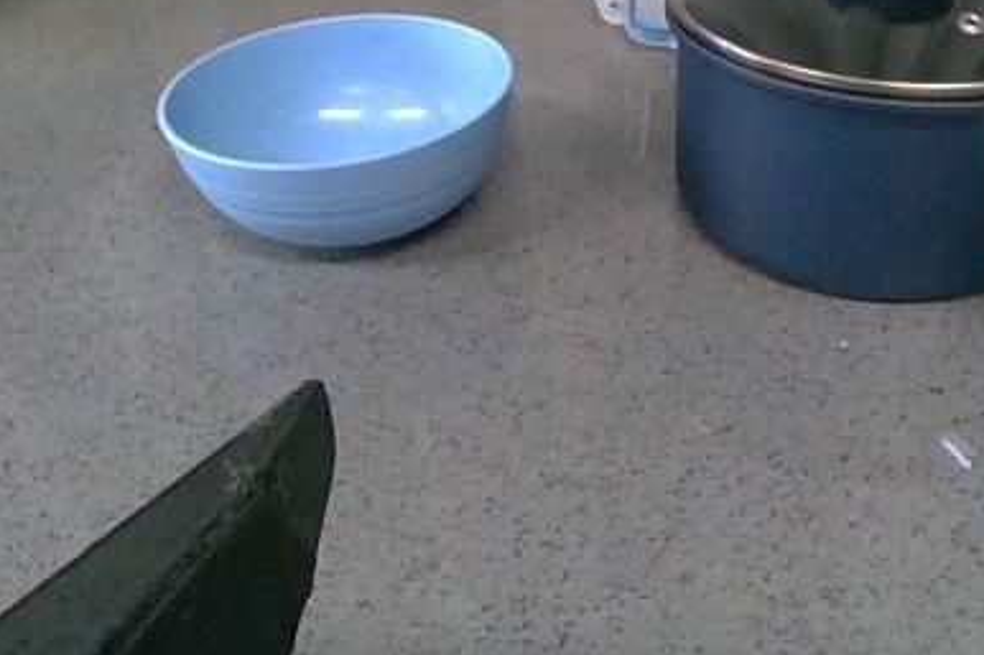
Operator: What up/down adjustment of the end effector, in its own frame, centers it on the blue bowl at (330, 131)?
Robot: Move 13.5 cm down.
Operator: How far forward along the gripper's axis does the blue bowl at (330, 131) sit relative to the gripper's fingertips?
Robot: The blue bowl at (330, 131) is 32.3 cm ahead.
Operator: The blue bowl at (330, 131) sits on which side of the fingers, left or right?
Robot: That's left.
